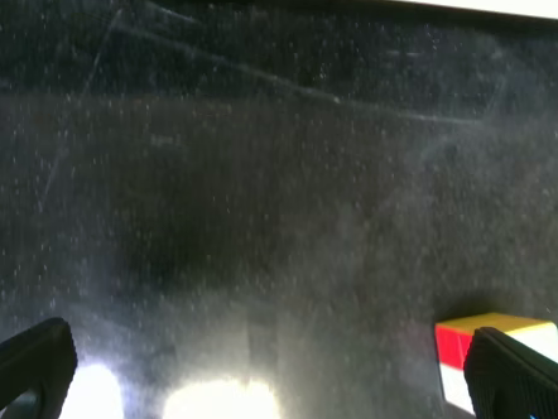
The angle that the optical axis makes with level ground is 73°.
